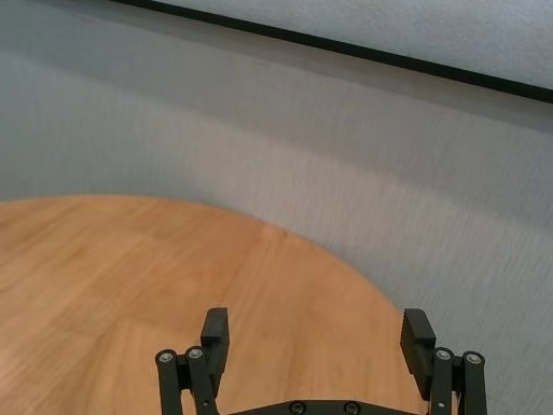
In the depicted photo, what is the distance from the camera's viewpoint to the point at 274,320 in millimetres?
413

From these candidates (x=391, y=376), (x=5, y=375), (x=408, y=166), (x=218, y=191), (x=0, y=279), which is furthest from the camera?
(x=218, y=191)

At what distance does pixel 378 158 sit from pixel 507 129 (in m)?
0.135

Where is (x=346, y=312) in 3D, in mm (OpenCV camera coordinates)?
(73, 109, 441)

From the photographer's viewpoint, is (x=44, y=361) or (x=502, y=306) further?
(x=502, y=306)

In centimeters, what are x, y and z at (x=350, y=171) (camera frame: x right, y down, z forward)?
(9.0, -4.3, 50.9)

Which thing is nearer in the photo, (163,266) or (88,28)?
(163,266)

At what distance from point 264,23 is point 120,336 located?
35.8 centimetres

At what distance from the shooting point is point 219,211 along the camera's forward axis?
59.9 centimetres

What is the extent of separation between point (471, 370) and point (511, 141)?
13.95 inches

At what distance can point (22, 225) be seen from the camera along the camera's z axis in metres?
0.488

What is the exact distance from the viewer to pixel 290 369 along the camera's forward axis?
14.21 inches

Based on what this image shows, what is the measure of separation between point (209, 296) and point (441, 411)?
0.333 meters

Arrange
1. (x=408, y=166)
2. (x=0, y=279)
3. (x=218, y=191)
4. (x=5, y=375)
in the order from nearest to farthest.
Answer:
(x=5, y=375), (x=0, y=279), (x=408, y=166), (x=218, y=191)

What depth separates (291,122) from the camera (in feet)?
1.718

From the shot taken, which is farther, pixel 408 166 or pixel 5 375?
pixel 408 166

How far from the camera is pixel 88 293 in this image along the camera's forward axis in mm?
406

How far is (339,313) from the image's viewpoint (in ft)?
1.435

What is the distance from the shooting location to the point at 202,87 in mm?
568

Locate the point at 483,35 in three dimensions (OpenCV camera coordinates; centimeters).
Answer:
(18.9, -15.8, 38.1)

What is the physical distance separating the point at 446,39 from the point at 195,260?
346 mm

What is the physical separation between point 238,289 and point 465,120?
29.2 centimetres

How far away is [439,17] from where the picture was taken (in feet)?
1.290
